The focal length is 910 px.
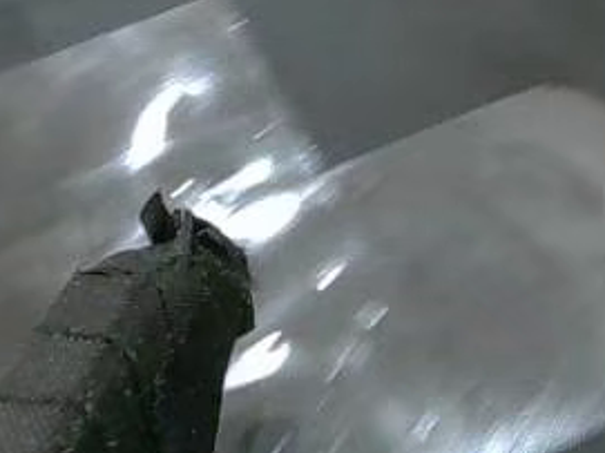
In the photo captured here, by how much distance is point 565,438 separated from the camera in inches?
5.42

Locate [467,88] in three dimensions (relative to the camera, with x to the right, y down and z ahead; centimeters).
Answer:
(3.5, -2.9, 19.0)

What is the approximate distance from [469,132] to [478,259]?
32 mm

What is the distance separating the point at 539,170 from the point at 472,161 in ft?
0.04

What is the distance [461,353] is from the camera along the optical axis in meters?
0.15

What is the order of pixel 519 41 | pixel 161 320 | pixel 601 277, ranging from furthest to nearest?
pixel 519 41 → pixel 601 277 → pixel 161 320

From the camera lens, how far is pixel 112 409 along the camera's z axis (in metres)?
0.07

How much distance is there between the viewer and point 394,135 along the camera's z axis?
184 mm

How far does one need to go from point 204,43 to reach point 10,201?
54 mm

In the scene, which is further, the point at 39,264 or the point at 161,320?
the point at 39,264

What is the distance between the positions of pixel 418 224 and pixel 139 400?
97mm

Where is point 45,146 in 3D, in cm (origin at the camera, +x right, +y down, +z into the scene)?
(-5.2, -1.7, 19.9)

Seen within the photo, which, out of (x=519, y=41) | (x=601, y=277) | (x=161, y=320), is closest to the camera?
(x=161, y=320)

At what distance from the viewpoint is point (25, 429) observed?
0.07 meters

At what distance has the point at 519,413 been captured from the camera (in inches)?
5.56

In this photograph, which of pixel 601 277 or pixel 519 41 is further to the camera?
pixel 519 41

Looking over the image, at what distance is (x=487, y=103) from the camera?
0.611ft

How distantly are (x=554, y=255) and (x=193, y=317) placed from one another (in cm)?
8.7

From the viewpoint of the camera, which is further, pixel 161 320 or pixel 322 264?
pixel 322 264

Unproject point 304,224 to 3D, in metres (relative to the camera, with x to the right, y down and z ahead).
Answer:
(0.001, 0.000, 0.175)

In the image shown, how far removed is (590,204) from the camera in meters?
0.17

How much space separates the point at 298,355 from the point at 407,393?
0.02 meters

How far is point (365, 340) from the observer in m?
0.15
